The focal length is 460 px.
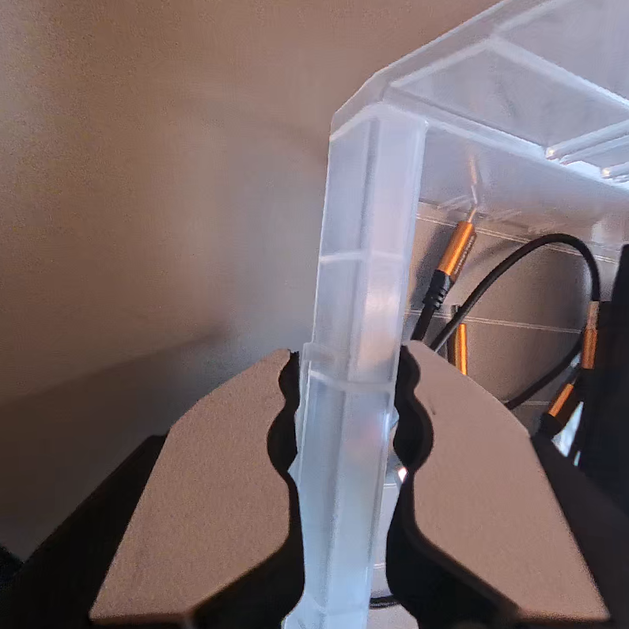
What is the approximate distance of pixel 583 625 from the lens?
0.05 m

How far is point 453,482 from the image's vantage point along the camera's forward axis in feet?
0.25

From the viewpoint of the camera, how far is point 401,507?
0.239ft

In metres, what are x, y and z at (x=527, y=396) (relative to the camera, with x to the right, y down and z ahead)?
(0.096, 0.038, 0.197)

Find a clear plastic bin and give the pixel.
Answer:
(366, 262)

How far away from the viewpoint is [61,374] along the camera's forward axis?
0.449ft

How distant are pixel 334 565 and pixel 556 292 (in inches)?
6.05

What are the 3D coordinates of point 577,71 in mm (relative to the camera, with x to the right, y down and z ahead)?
(55, -49, 100)

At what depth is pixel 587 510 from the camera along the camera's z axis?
0.07m

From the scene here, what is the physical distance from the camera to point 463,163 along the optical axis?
142 mm

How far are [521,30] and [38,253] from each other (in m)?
0.12

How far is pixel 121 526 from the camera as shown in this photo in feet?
0.24

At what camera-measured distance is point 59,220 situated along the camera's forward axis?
0.448ft
